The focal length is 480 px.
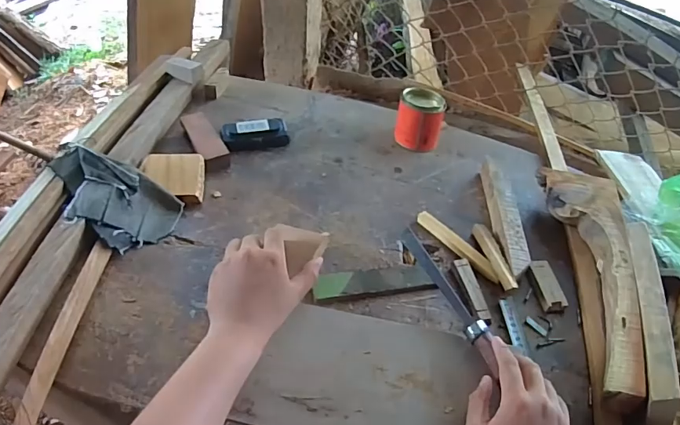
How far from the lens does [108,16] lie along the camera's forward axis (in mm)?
3186

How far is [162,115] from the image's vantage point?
0.763 m

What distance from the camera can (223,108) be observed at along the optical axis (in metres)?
0.834

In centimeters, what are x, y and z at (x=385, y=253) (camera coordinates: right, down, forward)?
(5.9, 5.2, 62.2)

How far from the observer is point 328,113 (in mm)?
854

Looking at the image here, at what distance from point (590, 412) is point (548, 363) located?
0.083 m

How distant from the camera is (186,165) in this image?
0.664m

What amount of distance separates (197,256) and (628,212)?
72.0 centimetres

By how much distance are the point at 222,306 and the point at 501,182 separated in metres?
0.458

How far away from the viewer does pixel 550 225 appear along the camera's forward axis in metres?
0.711

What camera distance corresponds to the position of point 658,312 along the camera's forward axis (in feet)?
1.605

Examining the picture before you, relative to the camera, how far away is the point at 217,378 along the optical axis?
392 mm

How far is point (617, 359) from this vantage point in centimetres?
46.1

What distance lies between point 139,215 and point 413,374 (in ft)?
1.319

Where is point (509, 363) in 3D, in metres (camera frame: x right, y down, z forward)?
(0.168, 0.139, 0.430)

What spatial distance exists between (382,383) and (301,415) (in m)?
0.090

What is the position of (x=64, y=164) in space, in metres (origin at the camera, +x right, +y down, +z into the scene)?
(-0.408, -0.086, 0.640)
